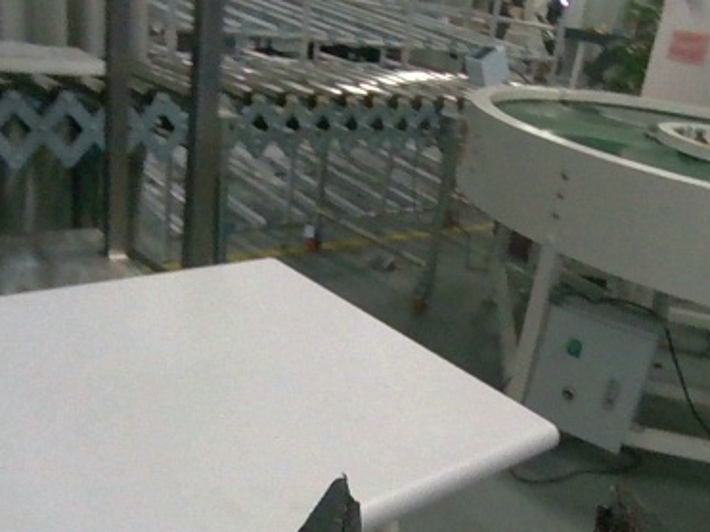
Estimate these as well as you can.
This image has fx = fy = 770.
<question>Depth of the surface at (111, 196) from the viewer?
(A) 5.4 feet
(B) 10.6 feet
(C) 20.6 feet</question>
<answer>(A)</answer>
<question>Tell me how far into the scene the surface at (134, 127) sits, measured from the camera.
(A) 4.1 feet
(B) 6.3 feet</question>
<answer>(B)</answer>
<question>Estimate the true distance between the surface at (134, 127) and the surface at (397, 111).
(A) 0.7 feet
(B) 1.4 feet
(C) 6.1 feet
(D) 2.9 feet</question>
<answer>(D)</answer>
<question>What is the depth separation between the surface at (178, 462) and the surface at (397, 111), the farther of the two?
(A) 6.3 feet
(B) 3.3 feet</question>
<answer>(A)</answer>
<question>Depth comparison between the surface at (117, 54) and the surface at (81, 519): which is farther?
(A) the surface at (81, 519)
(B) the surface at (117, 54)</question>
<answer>(B)</answer>
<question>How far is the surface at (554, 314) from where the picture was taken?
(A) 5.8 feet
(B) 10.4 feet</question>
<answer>(A)</answer>
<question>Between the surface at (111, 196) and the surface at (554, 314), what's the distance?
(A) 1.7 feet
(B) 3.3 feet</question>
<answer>(B)</answer>
